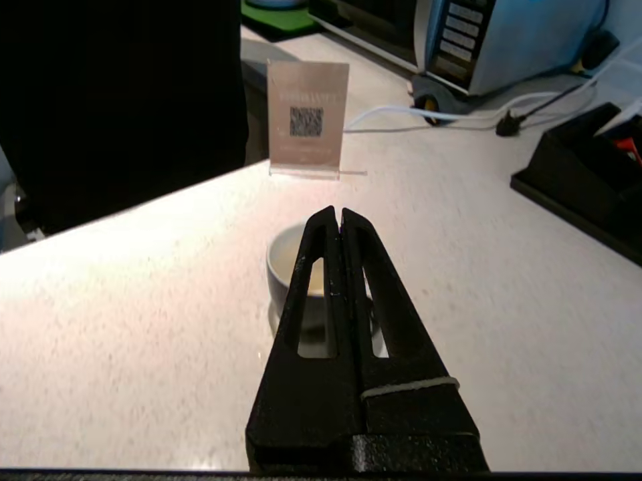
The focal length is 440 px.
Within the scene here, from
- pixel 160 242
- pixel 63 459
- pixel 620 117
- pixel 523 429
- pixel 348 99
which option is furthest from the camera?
pixel 348 99

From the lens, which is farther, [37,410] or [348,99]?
[348,99]

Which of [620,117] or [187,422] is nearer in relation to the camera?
[187,422]

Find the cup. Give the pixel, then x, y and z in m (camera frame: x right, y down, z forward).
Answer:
[281,264], at (-0.034, 0.021, 0.377)

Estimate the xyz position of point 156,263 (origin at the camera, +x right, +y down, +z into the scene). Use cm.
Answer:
(-18.5, 2.6, 48.1)

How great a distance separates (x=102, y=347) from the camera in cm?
39.9

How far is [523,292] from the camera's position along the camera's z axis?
490 millimetres

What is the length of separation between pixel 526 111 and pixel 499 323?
444 millimetres

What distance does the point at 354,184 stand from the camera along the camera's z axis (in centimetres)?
60.6

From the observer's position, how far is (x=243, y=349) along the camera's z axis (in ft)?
1.345

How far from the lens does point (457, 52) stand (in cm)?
73.7

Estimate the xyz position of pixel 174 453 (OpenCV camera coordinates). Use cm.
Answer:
(-11.7, 17.1, 33.9)

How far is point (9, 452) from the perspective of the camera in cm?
32.8

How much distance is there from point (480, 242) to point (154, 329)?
1.272 feet

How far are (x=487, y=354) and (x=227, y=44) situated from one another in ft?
1.812

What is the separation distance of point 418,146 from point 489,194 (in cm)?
13.9

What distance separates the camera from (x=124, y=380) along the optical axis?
377 mm

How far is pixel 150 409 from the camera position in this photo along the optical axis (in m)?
0.361
